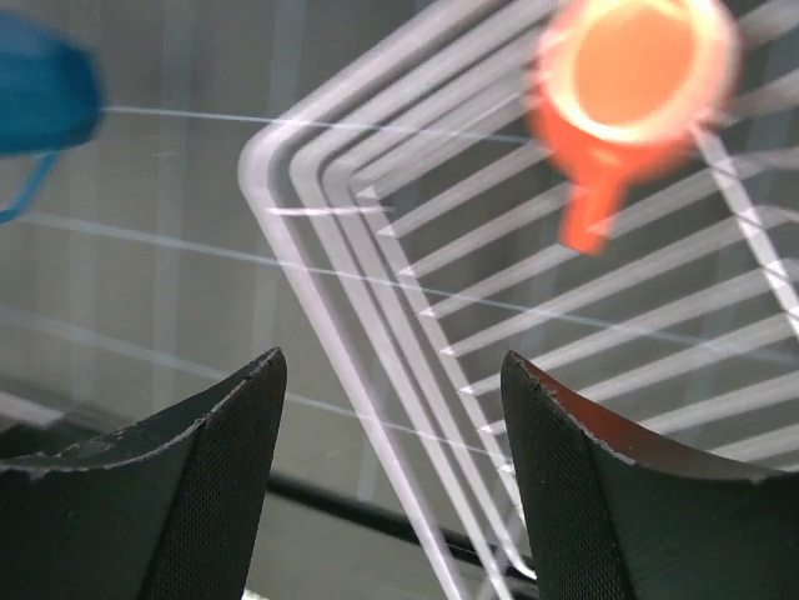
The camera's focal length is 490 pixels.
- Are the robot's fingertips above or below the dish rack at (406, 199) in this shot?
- below
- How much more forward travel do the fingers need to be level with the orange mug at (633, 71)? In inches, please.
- 3.6 in
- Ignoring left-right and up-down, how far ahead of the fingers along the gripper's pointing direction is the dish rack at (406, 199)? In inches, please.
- 7.6 in
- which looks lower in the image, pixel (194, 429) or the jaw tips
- pixel (194, 429)
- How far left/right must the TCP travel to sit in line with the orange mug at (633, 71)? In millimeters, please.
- right 86 mm
